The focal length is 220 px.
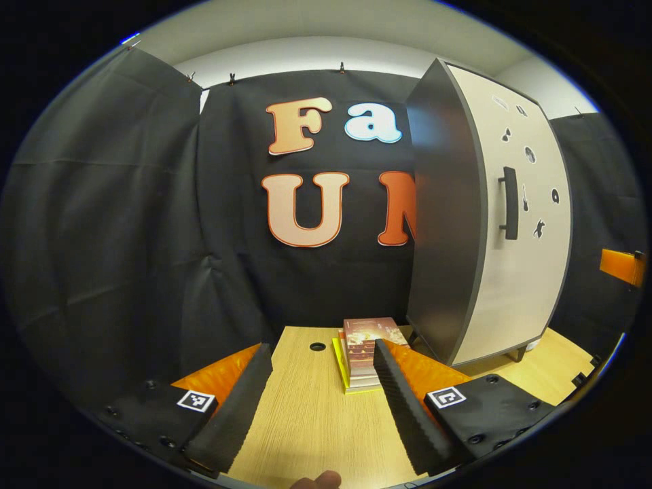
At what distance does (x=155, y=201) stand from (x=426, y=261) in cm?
89.4

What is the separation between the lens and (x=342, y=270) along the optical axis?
34.10 inches

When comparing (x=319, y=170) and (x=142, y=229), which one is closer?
(x=142, y=229)

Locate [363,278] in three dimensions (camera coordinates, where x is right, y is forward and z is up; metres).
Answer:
(0.151, 0.866, -0.156)

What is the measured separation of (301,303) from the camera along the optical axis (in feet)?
2.976

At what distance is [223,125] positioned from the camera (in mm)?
768

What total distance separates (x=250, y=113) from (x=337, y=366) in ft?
3.906

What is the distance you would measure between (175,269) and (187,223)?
202 millimetres

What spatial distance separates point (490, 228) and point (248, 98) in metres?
1.109

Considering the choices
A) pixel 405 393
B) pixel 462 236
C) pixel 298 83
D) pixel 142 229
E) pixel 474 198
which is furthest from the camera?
pixel 298 83

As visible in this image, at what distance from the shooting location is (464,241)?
1.259ft

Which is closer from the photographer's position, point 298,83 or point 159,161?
point 159,161

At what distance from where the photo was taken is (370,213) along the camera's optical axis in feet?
2.713

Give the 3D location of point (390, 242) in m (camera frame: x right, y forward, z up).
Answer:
(0.249, 0.832, 0.008)

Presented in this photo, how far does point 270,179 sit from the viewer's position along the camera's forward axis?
82.4 cm

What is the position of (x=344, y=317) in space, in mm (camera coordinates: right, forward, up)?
(81, 900, -356)

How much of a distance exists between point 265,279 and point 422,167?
0.771m

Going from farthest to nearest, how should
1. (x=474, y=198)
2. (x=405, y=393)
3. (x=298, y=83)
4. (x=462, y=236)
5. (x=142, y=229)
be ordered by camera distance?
1. (x=298, y=83)
2. (x=142, y=229)
3. (x=462, y=236)
4. (x=474, y=198)
5. (x=405, y=393)

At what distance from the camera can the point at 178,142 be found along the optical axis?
622 millimetres

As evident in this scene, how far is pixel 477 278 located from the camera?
0.338 meters

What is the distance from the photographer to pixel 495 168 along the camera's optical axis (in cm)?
29.5

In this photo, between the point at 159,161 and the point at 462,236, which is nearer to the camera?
the point at 462,236

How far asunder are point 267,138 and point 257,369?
3.069 feet
